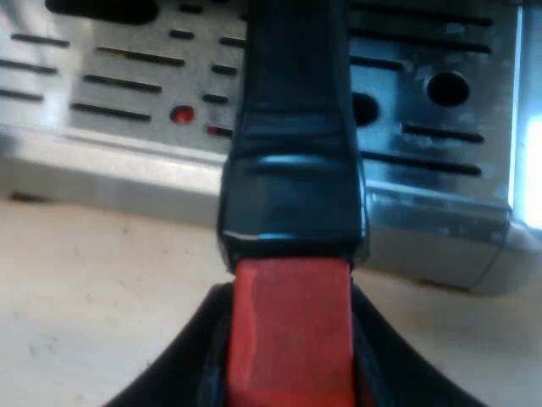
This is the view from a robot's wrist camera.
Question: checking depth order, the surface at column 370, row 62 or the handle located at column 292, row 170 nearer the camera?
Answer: The handle located at column 292, row 170.

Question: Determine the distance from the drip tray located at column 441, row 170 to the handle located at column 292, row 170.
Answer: 13.1 cm.

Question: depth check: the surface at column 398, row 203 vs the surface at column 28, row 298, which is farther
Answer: The surface at column 28, row 298.

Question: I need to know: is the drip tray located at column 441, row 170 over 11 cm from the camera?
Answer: Yes.

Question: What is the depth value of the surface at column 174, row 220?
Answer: 25.6 cm.

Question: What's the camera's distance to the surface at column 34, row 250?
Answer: 26.3 cm.

